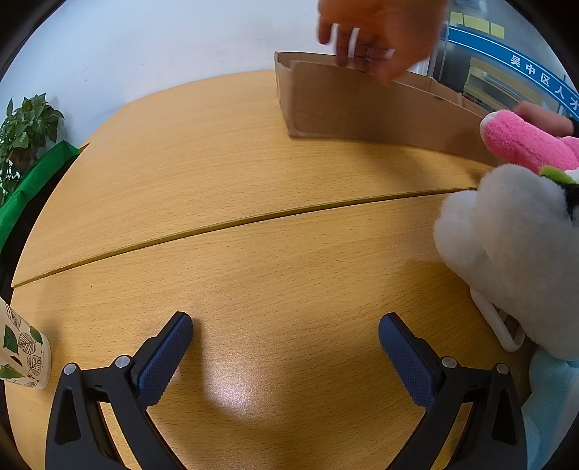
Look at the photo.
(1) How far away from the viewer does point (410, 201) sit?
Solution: Its depth is about 16.7 cm.
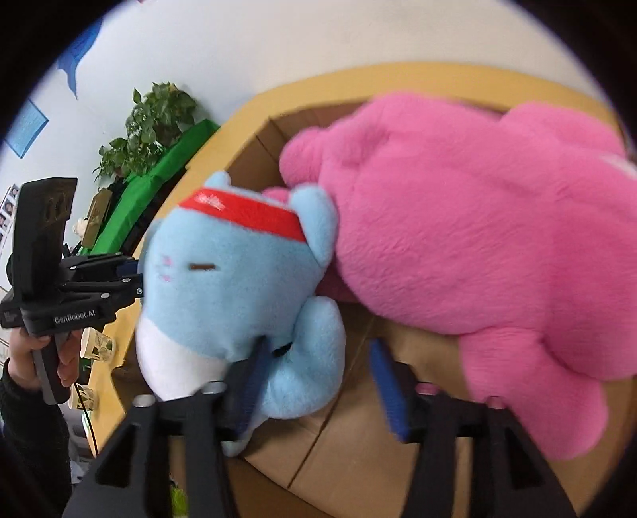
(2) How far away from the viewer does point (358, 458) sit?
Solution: Its depth is about 14.9 cm.
